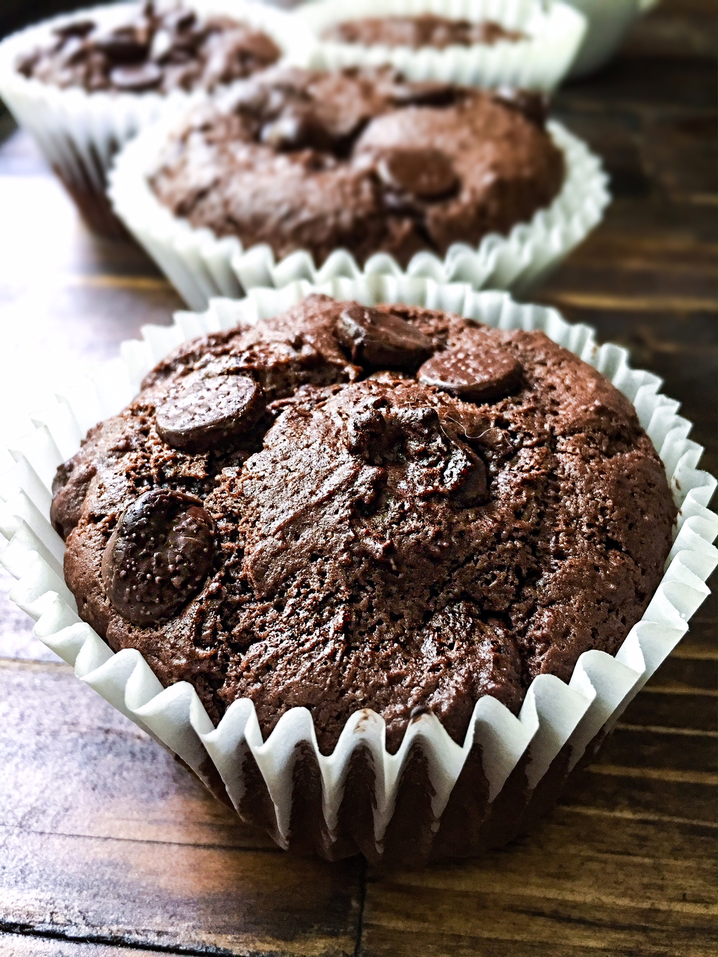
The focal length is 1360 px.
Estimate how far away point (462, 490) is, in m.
0.149
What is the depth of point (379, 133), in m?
0.225
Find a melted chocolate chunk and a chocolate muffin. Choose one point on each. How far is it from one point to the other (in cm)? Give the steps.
Melted chocolate chunk: at (158, 556), depth ~ 14.6 cm
Chocolate muffin: at (368, 516), depth ~ 14.7 cm
Gap across the image ~ 2.3 cm
Depth gap = 14.7 - 14.6 = 0.1 cm
Distance = sqrt(gap across the image**2 + depth gap**2) = sqrt(2.3**2 + 0.1**2) = 2.3 cm
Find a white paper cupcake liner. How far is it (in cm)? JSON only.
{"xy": [261, 269], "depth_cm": 20.9}
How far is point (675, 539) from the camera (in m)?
0.157
